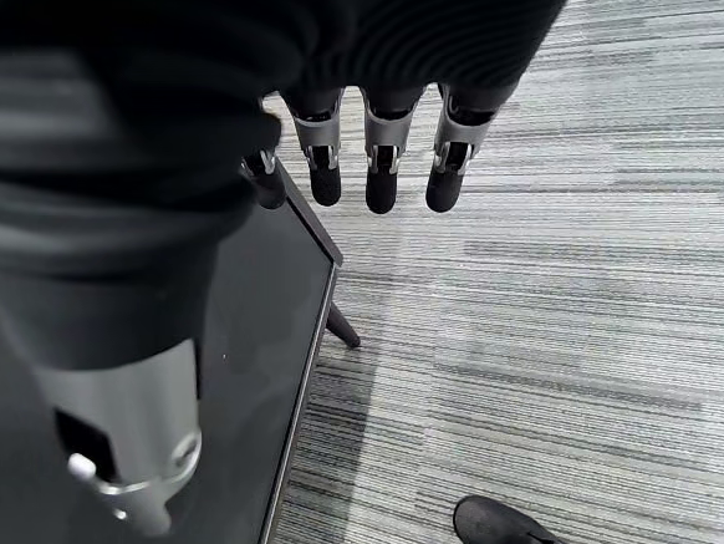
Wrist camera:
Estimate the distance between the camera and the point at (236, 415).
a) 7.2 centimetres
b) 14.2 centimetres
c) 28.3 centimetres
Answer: c) 28.3 centimetres
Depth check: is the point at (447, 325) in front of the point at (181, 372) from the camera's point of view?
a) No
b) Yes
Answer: a) No
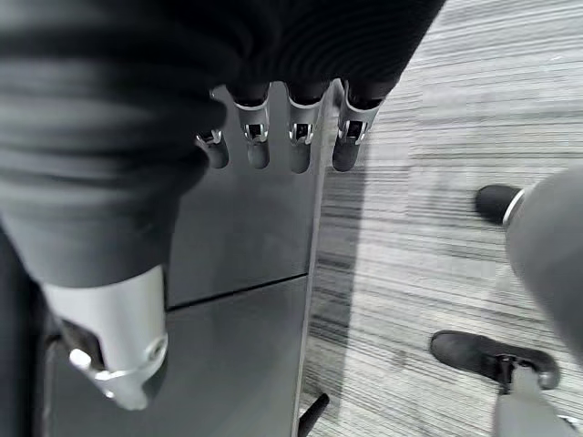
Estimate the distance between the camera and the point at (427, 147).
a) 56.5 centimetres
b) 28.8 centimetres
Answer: a) 56.5 centimetres
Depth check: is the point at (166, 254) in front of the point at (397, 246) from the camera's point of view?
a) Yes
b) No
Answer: a) Yes
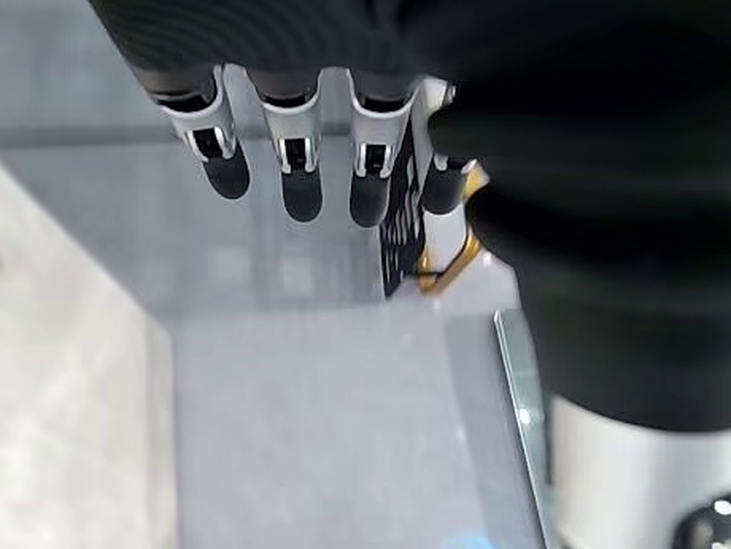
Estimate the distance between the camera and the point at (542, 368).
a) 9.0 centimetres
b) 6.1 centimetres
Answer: a) 9.0 centimetres
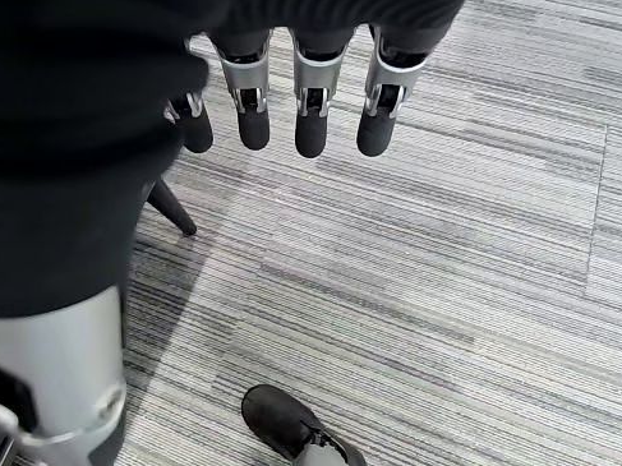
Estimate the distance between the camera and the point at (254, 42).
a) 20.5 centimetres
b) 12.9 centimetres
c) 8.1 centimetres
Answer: b) 12.9 centimetres
